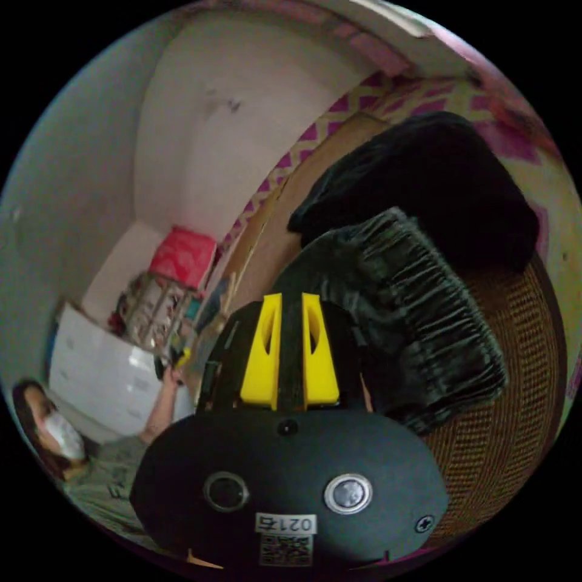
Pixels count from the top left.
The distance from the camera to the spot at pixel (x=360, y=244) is 278 millimetres.
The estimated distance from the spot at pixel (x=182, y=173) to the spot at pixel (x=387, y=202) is 3387 millimetres.
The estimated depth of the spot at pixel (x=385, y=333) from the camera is 218 millimetres.
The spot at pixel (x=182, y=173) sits 2143 millimetres from the camera.
